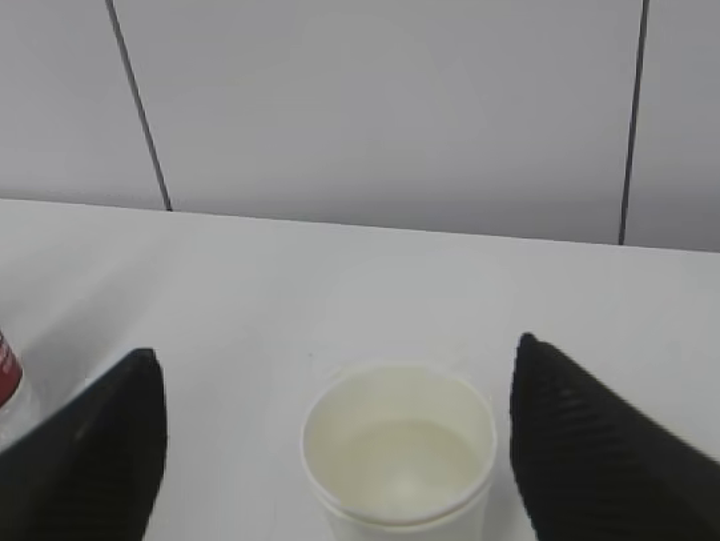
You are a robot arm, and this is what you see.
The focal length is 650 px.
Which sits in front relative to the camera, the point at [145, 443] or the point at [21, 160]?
point at [145, 443]
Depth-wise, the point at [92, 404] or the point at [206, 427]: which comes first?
point at [92, 404]
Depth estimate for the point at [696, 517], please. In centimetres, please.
6.9
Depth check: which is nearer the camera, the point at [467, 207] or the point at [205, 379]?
point at [205, 379]
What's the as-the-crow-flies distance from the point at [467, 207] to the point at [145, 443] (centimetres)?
47.0
